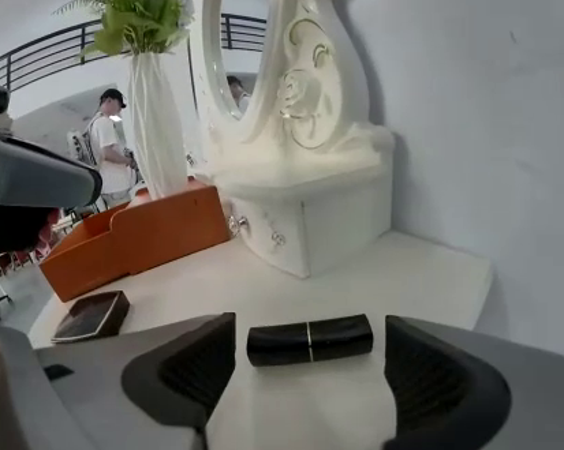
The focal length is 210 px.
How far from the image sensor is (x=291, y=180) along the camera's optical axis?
0.551 ft

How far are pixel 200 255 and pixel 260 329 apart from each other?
17.3 centimetres

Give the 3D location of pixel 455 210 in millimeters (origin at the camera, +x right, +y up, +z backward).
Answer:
(178, 14, -169)

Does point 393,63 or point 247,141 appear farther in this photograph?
point 247,141

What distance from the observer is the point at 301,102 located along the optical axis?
243mm

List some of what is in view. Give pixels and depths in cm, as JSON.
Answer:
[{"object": "orange box", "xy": [134, 242], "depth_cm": 23.1}, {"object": "black lipstick", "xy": [309, 341], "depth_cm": 11.0}]

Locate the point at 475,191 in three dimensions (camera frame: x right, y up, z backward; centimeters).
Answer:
(18.4, 3.1, -14.5)

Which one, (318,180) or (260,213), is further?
(260,213)

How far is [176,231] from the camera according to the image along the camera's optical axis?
0.836ft

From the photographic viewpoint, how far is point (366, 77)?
0.686 ft

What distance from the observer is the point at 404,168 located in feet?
0.683

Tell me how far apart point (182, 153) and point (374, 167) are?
0.248m

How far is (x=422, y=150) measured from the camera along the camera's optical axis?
183 mm

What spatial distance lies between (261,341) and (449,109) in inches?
9.90

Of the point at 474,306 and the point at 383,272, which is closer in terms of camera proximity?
the point at 474,306

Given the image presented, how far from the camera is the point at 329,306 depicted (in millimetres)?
155

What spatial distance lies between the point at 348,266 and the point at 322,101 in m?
0.200

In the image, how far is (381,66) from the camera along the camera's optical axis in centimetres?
18.7
